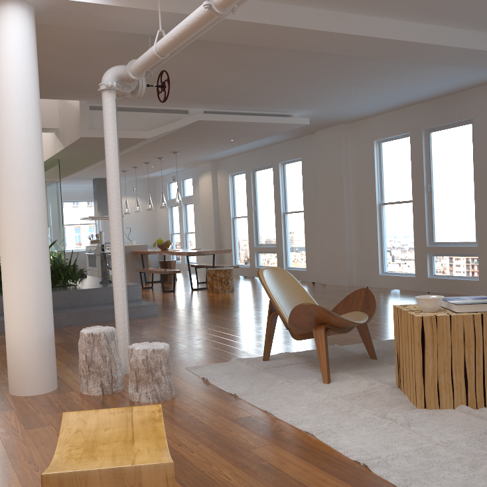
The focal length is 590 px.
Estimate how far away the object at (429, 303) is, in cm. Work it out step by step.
Edges: (415, 297), (443, 298)
True span ≈ 15.6 cm
Span in the image = √((443 − 415)² + (298 − 297)²) = 28 px
Distance = focal length × true span ÷ span in the image = 590 × 15.6 ÷ 28 = 328.7 cm
